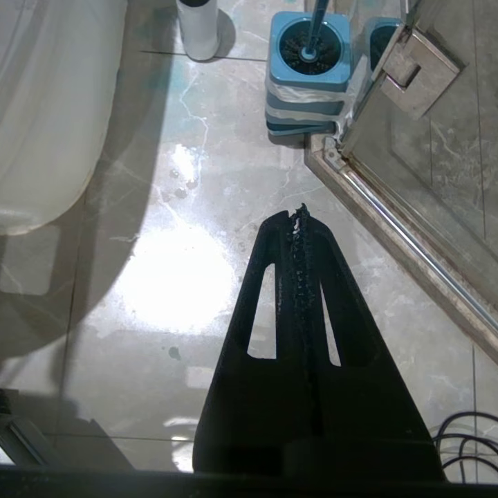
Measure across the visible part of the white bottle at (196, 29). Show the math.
Physical span ≈ 5.5 cm
Endpoints: (180, 31), (217, 28)
Span in pixels = √((217 − 180)² + (31 − 28)²) = 37 px
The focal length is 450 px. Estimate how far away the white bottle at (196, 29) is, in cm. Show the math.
Distance = focal length × physical span / span in pixels = 450 × 5.5 / 37 = 66.9 cm
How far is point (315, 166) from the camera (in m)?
0.683
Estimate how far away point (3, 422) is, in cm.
40.5
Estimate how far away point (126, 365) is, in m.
0.630
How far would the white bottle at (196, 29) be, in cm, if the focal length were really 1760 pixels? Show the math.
Distance = focal length × physical span / span in pixels = 1760 × 5.5 / 37 = 261.6 cm
